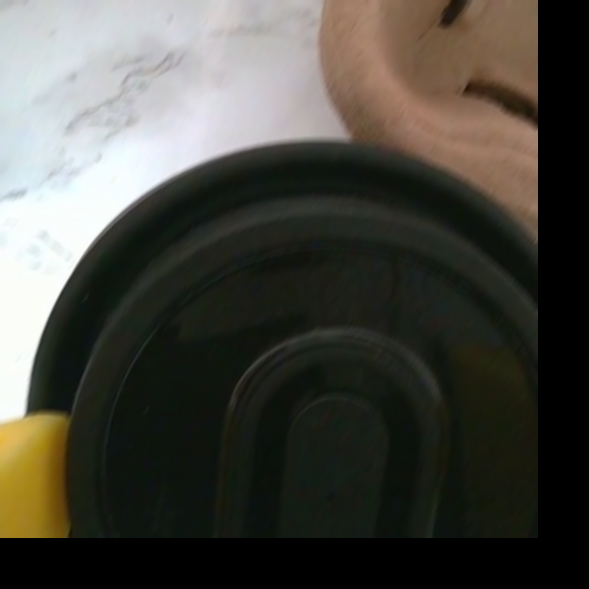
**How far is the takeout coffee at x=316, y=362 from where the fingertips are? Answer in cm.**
1.7 cm

